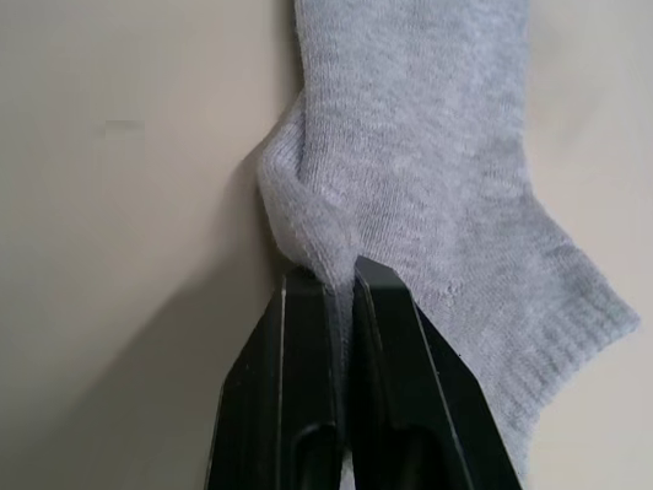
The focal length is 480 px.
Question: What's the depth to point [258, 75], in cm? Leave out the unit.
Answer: 11.4

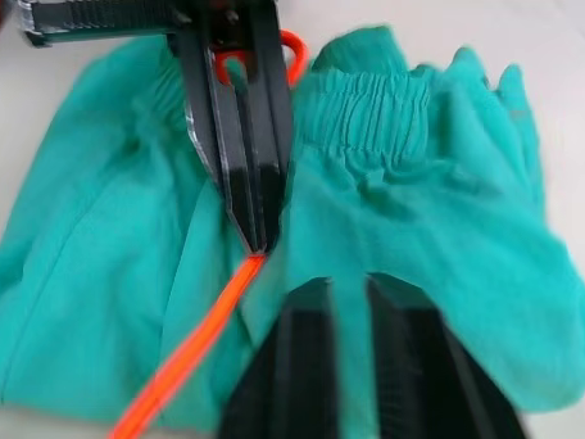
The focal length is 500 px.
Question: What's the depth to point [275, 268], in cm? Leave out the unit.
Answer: 14.9

